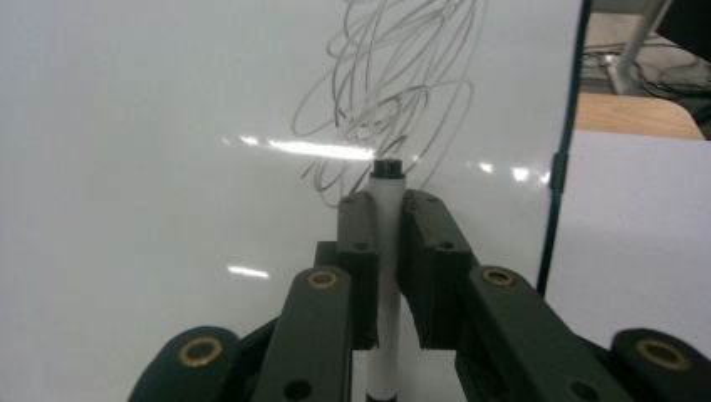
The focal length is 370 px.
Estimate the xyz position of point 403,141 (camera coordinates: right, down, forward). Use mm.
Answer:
(18, -22, 135)

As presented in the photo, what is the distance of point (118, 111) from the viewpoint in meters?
0.161

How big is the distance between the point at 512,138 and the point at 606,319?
0.155 metres

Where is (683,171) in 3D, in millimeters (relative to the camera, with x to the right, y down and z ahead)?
(259, -24, 284)

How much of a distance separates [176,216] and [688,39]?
6.115ft

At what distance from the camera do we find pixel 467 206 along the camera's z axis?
129 mm

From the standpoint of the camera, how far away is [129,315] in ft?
0.509

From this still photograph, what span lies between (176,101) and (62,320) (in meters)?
0.111

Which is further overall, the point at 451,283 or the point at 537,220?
the point at 537,220

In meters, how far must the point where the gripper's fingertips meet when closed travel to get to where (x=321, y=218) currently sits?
0.035

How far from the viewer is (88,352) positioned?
0.159 meters

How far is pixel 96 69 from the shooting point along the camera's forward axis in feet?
0.539

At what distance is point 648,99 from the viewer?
38.0cm

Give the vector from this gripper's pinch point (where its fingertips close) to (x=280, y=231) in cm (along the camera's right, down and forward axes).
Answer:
(-3.8, 0.4, 3.1)

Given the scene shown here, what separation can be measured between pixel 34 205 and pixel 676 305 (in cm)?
34.8

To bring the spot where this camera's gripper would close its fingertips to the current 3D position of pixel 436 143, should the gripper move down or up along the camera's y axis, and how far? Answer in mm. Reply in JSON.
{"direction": "up", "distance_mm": 30}

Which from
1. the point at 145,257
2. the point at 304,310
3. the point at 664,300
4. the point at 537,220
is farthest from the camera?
the point at 664,300

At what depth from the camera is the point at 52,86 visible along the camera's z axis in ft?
0.552

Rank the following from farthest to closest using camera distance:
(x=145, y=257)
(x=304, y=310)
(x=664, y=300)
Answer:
(x=664, y=300)
(x=145, y=257)
(x=304, y=310)

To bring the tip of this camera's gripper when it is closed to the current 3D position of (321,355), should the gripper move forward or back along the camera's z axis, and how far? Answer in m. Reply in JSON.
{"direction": "back", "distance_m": 0.059}

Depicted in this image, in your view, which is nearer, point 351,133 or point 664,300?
point 351,133

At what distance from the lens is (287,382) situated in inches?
1.93

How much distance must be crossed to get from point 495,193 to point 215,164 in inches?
4.30

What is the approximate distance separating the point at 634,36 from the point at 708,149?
1.506 metres

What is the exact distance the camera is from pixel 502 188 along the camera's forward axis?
0.125m

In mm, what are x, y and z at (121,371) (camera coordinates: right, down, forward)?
(-100, 73, 155)

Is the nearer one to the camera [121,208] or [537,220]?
[537,220]
